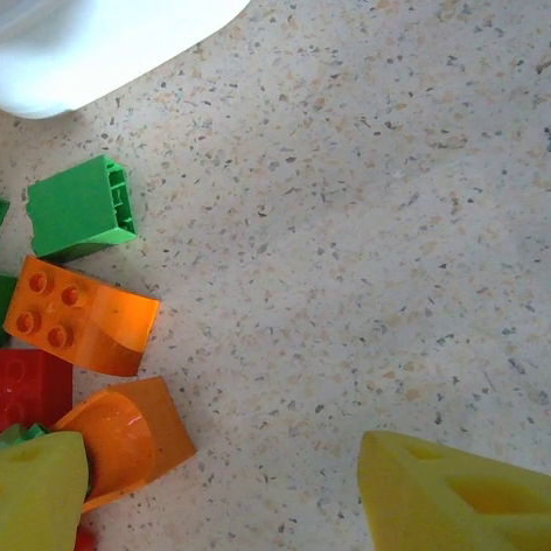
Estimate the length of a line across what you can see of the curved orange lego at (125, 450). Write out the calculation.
True size: about 3.2 cm
Edges: (98, 391), (142, 486)
Apparent size = sqrt((142 - 98)^2 + (486 - 391)^2) = 105 px
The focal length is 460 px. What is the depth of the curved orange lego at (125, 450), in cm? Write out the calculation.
Distance = focal length * true size / apparent size = 460 * 3.2 / 105 = 14.0 cm
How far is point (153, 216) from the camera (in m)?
0.184
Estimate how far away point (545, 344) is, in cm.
13.4
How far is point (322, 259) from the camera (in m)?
0.159
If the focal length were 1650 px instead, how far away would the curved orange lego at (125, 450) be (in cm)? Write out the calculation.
Distance = focal length * true size / apparent size = 1650 * 3.2 / 105 = 50.3 cm
